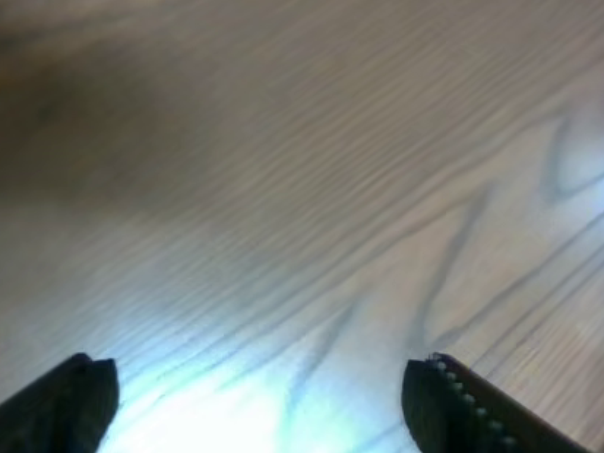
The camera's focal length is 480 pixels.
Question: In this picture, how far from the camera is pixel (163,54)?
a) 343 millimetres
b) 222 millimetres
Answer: b

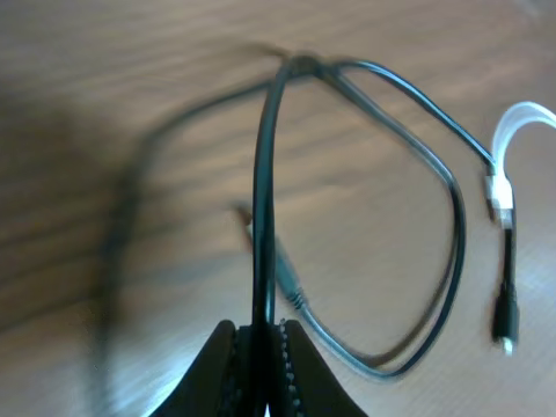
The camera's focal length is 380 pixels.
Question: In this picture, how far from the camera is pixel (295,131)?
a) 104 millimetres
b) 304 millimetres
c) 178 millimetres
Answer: c

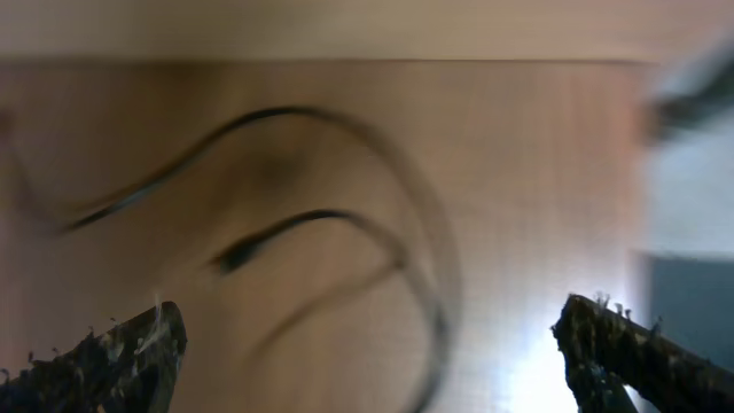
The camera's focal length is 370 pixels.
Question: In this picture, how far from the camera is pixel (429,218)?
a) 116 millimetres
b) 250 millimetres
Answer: b

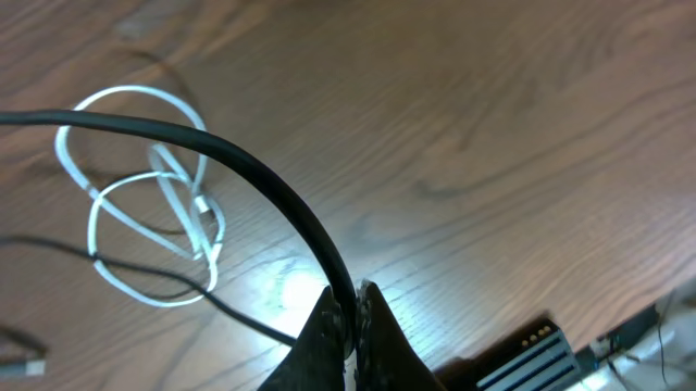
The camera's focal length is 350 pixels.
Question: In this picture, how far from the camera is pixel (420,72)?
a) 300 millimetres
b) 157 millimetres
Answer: a

